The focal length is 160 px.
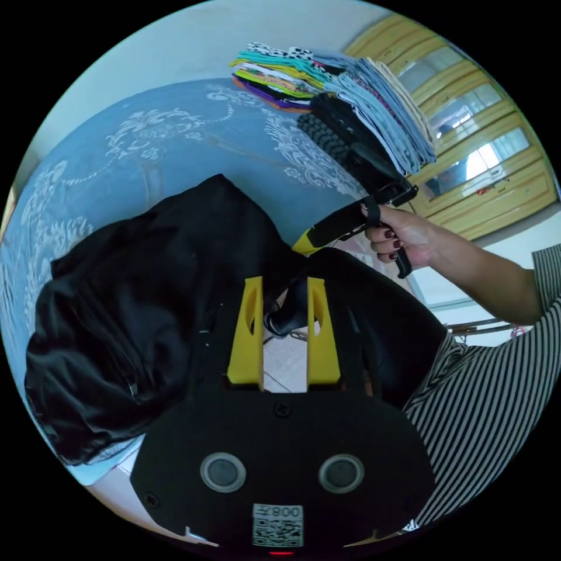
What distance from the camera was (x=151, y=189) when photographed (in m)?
0.28

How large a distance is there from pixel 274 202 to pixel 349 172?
465mm

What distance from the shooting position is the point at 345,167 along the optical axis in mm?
583

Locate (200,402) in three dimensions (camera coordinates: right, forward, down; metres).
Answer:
(-0.031, 0.047, 0.043)

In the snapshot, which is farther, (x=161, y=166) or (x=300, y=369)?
(x=300, y=369)

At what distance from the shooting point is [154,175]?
0.951ft

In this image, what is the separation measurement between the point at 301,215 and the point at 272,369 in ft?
3.26

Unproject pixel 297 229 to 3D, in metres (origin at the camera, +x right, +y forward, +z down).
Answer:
(0.038, 0.403, -0.143)

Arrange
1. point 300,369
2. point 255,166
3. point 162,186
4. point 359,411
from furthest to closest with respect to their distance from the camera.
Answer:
point 300,369
point 255,166
point 162,186
point 359,411

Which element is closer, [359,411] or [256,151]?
[359,411]

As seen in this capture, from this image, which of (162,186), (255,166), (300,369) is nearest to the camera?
(162,186)

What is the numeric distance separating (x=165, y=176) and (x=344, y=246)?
4.991 feet

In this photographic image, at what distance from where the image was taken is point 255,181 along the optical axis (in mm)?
395

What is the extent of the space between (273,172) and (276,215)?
0.17 metres

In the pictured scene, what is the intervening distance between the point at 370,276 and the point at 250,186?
37.9 centimetres

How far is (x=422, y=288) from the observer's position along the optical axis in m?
2.05

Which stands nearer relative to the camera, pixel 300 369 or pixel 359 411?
pixel 359 411

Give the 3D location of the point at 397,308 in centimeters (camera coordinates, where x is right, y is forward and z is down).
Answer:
(25.8, 31.6, 5.2)

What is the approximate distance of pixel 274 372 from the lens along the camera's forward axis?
104.8 cm

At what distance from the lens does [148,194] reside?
0.28 metres

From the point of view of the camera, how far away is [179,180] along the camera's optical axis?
31.5cm

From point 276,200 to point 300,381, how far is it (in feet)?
3.92

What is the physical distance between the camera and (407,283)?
85.07 inches
